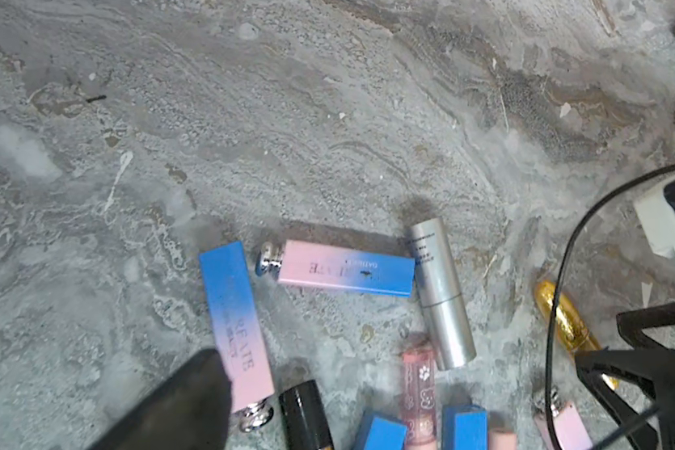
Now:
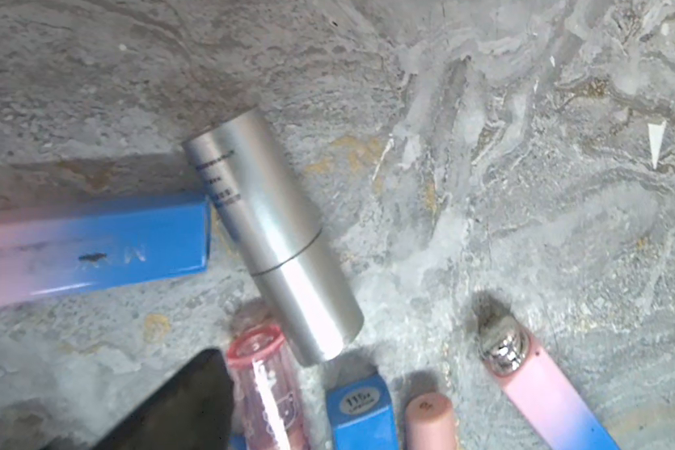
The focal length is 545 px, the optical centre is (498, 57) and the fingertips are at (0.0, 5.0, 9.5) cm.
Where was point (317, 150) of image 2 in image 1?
[458, 252]
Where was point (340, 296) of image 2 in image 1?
[465, 334]
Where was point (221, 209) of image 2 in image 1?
[420, 265]
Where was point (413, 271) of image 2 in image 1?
[498, 340]
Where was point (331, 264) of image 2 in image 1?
[462, 315]
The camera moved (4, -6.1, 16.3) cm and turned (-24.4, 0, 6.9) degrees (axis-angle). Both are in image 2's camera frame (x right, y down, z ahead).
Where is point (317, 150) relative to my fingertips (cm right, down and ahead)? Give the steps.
Match in image 1: (458, 252)
Lens distortion: small
Corrected for the turn = (458, 252) rotated by (24.4, 0, -6.9) degrees = (469, 16)
Disparity in x = 469 - 317 = 152 px
Pixels from centre = 469 - 498 = -29 px
Depth = (focal length × move right - pixels from centre × move ahead) / disparity = (545 × 4 - (-29) × 16.3) / 152 = (2180 - (-472.7)) / 152 = 2652.7 / 152 = 17.5 cm
Right of the camera ≈ -5.8 cm
Down from the camera ≈ 2.8 cm
From the fingertips = (right, down, depth) - fingertips = (-5.8, 2.8, 17.5) - (0.0, 5.0, 9.5) = (-5.8, -2.2, 8.0) cm
Between the fingers? no
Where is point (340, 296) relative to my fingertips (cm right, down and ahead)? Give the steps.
Match in image 1: (465, 334)
Lens distortion: small
Corrected for the turn = (465, 334) rotated by (24.4, 0, -6.9) degrees = (485, 83)
Disparity in y = 83 - 296 = -213 px
Pixels from centre = 83 - 57 = 26 px
Depth = (focal length × move down - pixels from centre × move ahead) / disparity = (545 × (-6.1) - 26 × 16.3) / (-213) = (-3324.5 - 423.8) / (-213) = -3748.3 / (-213) = 17.6 cm
Right of the camera ≈ -5.1 cm
Down from the camera ≈ 7.2 cm
From the fingertips = (right, down, depth) - fingertips = (-5.1, 7.2, 17.6) - (0.0, 5.0, 9.5) = (-5.1, 2.2, 8.1) cm
Between the fingers? no
